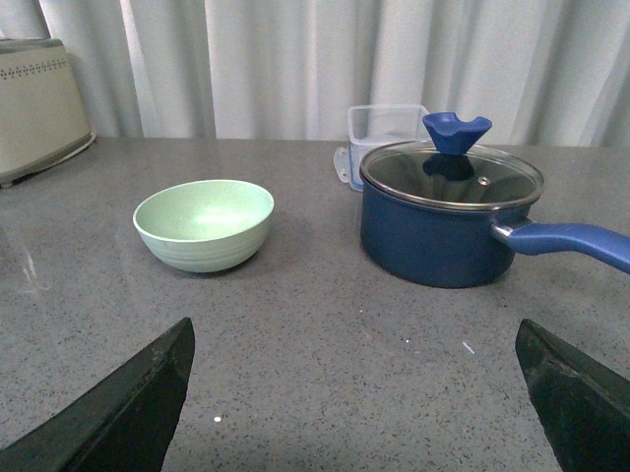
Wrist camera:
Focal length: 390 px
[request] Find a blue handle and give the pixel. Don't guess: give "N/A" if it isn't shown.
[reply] <571, 241>
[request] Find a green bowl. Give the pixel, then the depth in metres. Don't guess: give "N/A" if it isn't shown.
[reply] <204, 222>, 0.440 m
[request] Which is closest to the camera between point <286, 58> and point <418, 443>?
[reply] Point <418, 443>
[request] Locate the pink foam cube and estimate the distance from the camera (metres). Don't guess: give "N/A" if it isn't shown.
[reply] N/A
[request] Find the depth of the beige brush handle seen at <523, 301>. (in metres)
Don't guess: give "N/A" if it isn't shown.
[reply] N/A
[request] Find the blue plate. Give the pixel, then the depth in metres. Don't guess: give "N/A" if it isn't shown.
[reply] N/A
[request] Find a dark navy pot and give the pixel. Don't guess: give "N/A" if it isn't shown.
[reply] <448, 219>
